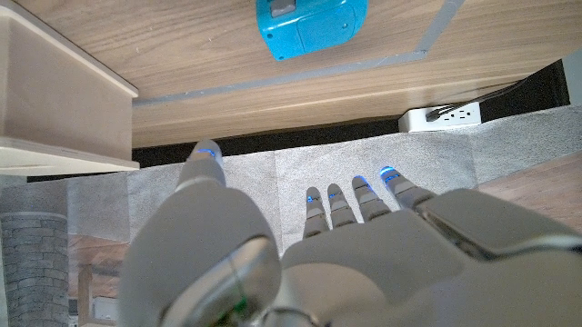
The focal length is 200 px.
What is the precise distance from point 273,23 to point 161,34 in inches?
4.91

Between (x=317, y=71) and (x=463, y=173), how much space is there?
15.46 inches

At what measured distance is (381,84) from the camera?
0.33 m

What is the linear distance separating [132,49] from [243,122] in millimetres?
252

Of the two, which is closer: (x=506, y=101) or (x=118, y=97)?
(x=118, y=97)

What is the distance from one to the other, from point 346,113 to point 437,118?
7.31 inches

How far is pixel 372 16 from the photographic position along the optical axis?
194 millimetres

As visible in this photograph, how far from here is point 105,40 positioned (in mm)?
203

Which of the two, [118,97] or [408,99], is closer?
[118,97]

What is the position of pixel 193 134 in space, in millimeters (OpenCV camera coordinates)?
(-261, -94, 533)

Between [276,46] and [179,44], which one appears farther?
[179,44]

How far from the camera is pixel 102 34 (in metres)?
0.20

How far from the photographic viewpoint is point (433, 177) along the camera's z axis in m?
0.44

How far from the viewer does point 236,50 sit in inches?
8.97

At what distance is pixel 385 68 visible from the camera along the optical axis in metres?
0.28

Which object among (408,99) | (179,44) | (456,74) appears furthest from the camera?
(408,99)

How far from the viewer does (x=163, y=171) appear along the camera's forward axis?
1.856 feet

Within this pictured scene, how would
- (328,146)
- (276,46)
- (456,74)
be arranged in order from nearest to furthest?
(276,46) < (456,74) < (328,146)

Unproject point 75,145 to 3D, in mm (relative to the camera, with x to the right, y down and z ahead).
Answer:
(-219, -26, 203)

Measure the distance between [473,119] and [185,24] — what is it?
538 millimetres

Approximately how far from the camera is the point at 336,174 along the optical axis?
1.555 ft

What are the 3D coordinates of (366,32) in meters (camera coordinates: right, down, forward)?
(0.080, -0.138, 0.214)

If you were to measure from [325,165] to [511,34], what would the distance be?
0.33m
